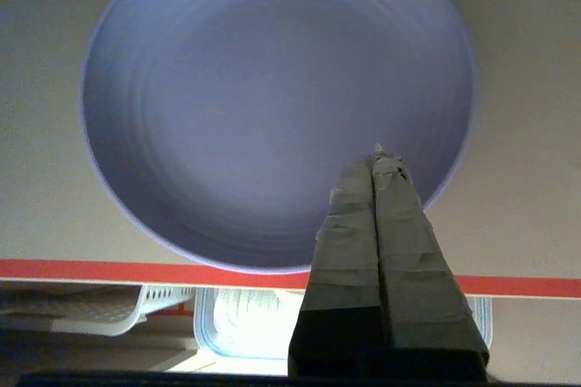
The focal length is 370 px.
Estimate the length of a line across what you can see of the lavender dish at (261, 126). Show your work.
Real size ≈ 19.0 cm
Opposite edges: (82, 126), (469, 126)
Apparent size = 469 - 82 = 387 px
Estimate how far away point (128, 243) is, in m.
0.191
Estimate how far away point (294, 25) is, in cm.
22.6
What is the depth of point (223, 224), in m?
0.187
